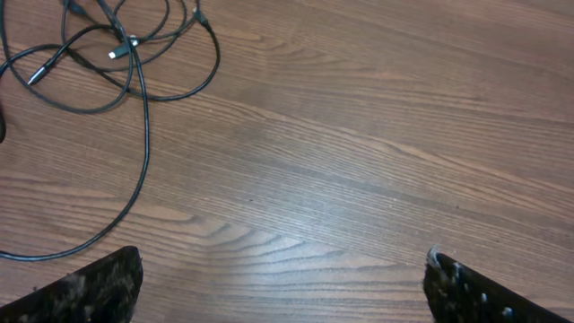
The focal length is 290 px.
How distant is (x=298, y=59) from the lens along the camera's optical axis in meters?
0.439

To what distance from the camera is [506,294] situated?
0.217ft

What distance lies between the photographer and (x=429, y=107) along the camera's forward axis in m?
0.443

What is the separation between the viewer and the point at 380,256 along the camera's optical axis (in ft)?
1.171

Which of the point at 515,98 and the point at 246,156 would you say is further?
the point at 515,98

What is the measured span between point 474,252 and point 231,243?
311 millimetres

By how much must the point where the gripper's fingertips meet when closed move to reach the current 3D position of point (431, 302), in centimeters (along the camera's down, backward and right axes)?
(1.1, 0.3, 4.7)

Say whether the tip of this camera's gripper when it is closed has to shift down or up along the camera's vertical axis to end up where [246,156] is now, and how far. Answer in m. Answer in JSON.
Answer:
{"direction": "up", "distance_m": 0.041}

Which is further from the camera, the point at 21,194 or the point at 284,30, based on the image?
the point at 284,30

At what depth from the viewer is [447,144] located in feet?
1.396

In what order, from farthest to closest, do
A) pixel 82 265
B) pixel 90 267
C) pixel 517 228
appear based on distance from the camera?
1. pixel 517 228
2. pixel 82 265
3. pixel 90 267

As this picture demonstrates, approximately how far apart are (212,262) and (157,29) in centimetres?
33.6

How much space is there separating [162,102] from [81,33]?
0.152 meters

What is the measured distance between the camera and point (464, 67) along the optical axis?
481 millimetres

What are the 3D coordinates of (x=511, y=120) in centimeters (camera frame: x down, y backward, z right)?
(-6.6, -45.8, 35.5)

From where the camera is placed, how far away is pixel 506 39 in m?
0.519

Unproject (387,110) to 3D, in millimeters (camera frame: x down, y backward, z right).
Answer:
(-76, -431, 148)

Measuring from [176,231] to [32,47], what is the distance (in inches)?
12.63

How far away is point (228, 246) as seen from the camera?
13.24 inches

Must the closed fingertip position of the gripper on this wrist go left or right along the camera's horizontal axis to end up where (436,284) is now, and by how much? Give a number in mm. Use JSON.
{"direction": "right", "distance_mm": 47}

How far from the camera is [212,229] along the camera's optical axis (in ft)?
1.116

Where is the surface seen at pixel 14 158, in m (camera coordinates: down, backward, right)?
(-0.004, -0.336, -0.318)

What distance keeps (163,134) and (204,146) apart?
0.055 metres

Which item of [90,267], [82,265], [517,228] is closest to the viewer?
[90,267]

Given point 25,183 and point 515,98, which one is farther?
point 515,98

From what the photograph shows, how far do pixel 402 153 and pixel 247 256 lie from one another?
0.823 ft

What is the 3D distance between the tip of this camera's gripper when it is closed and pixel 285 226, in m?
0.262
